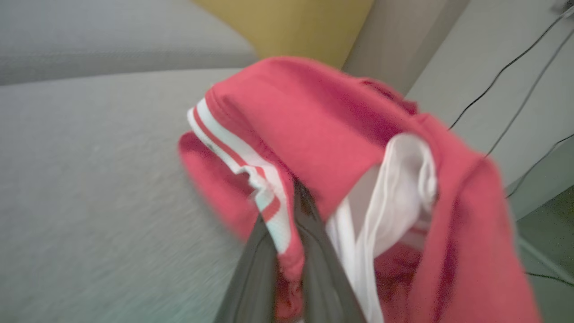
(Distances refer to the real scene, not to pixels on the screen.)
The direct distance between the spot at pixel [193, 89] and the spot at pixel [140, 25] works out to 29.6 centimeters.
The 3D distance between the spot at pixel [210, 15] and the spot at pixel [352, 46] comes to 45.8 centimeters.
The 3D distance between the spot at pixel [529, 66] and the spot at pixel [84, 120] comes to 108.1 centimeters.
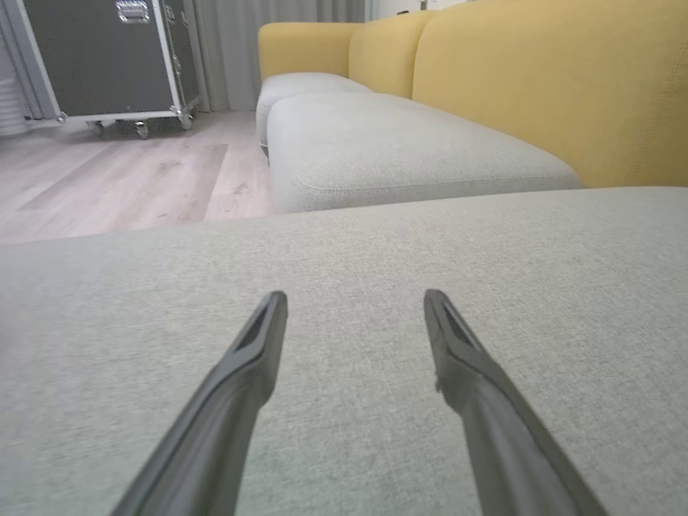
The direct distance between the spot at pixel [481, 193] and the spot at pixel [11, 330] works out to 61.2 centimeters.
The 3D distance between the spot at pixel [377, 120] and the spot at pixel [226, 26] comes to 291.8 centimeters.
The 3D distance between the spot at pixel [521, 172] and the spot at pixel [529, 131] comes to 30.2 centimeters.
